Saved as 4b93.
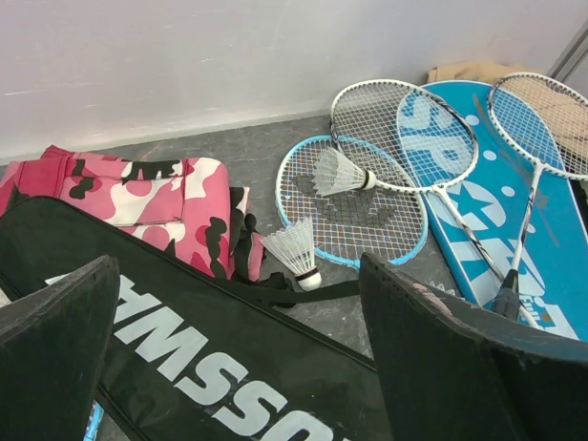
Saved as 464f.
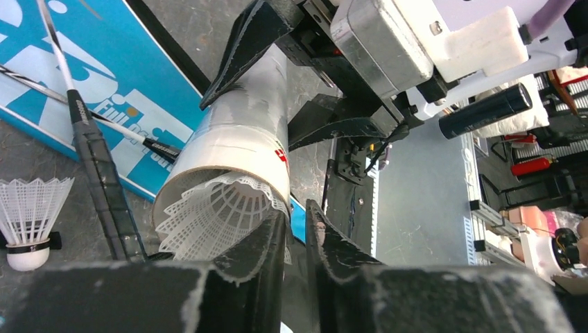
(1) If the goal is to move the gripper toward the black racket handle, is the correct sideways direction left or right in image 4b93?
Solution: right
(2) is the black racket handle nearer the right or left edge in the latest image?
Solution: left
